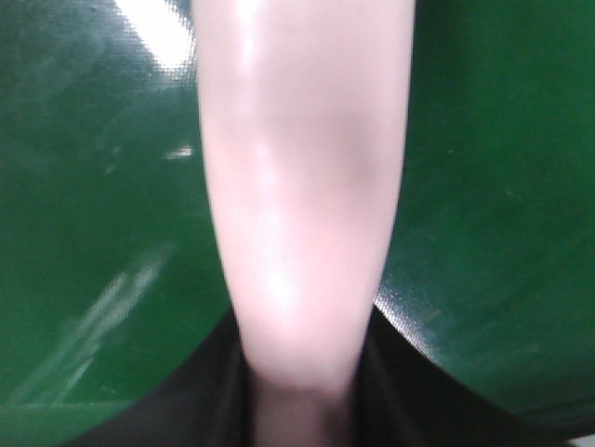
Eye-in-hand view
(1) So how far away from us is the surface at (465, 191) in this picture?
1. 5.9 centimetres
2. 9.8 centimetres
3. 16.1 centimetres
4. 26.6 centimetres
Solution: 3
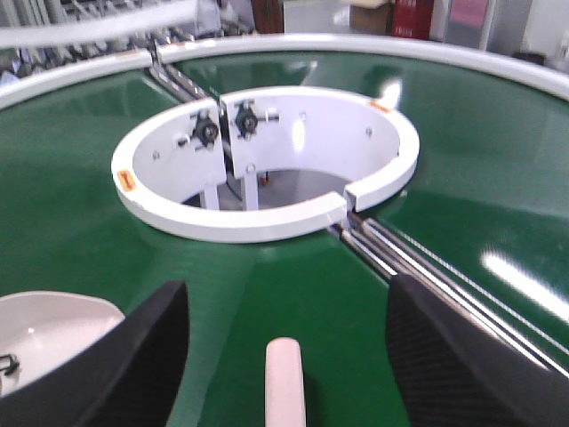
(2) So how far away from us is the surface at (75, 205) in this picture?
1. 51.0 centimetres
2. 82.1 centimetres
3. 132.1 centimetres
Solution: 2
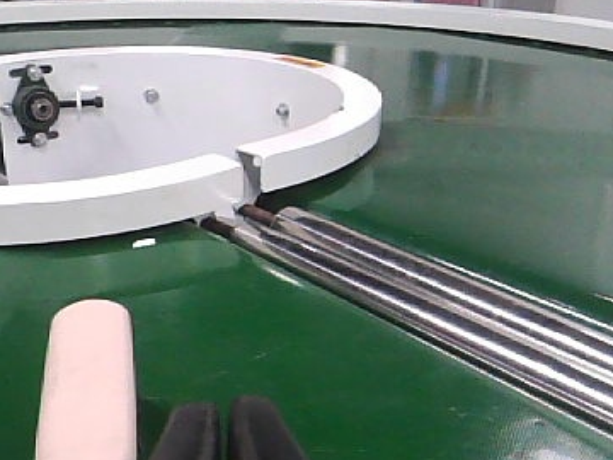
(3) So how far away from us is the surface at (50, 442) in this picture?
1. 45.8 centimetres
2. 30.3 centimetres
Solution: 2
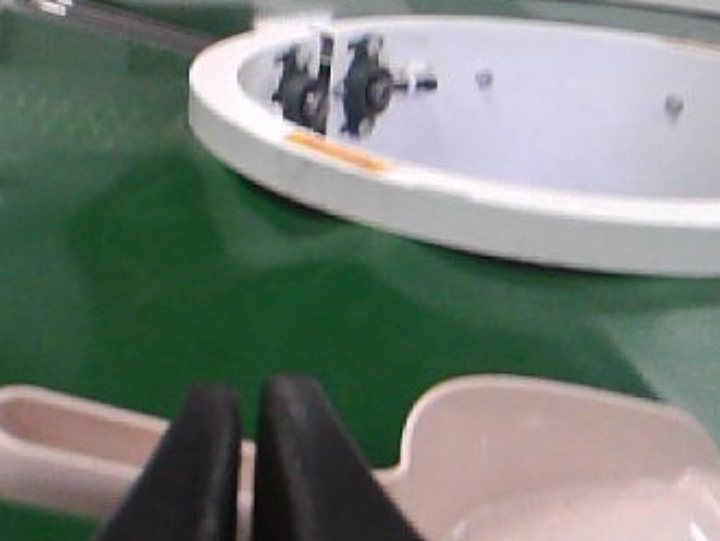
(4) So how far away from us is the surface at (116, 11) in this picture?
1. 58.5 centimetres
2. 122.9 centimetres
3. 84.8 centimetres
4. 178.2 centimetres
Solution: 2
